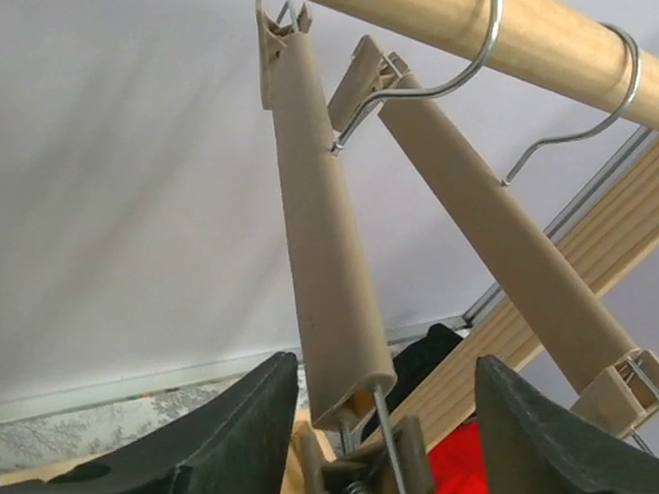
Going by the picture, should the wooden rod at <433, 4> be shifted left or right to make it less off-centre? left
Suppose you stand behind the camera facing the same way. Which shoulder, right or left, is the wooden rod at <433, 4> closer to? right
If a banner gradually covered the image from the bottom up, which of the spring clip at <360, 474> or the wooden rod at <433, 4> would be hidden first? the spring clip
